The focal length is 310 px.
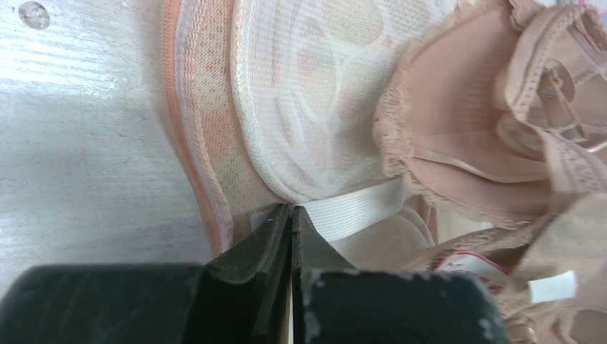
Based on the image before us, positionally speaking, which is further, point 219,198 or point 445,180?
point 445,180

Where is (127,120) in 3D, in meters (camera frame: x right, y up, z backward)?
(-0.060, 0.019, -0.105)

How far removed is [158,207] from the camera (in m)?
0.116

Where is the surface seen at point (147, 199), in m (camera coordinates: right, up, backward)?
(-0.057, -0.009, -0.113)

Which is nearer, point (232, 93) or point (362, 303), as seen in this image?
point (362, 303)

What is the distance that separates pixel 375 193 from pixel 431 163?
0.116 feet

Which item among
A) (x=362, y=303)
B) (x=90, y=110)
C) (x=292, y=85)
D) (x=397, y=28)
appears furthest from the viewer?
(x=397, y=28)

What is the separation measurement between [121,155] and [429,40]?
0.161 meters

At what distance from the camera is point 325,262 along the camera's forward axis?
0.079 metres

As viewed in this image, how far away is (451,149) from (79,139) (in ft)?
0.517

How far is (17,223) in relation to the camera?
0.091 metres

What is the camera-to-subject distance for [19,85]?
0.284ft

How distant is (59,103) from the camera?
9.3 centimetres

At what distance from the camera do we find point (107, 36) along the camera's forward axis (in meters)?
0.098

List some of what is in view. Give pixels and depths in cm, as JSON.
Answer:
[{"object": "bra", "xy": [458, 129], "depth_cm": 16.1}, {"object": "laundry bag", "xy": [207, 143], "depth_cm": 12.3}]

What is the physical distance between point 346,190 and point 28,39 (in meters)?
0.142

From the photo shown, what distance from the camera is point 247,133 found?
0.431 feet

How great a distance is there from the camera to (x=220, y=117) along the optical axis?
0.409 ft
